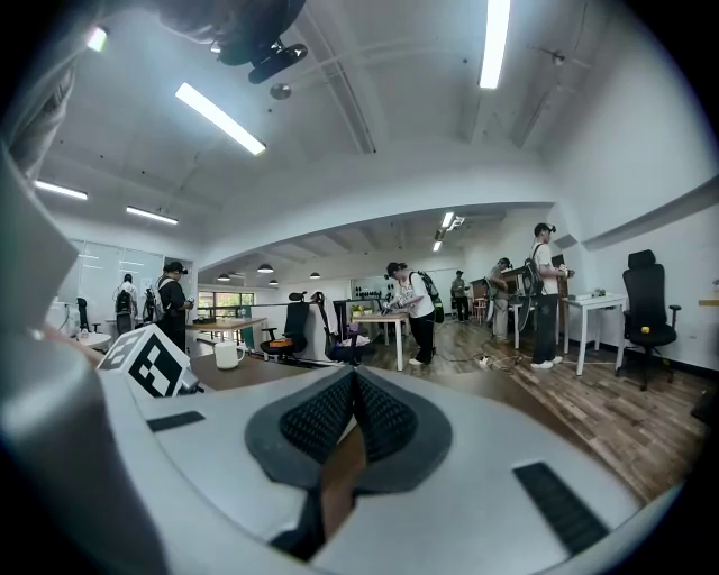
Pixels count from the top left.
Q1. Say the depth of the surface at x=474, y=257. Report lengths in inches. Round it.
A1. about 189in

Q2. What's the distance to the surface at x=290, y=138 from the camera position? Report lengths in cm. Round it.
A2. about 212cm

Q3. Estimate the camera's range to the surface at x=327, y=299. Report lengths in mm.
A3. about 1982mm

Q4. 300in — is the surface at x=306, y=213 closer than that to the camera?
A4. yes

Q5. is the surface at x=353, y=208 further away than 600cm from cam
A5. no

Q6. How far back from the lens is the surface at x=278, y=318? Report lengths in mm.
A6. about 2636mm

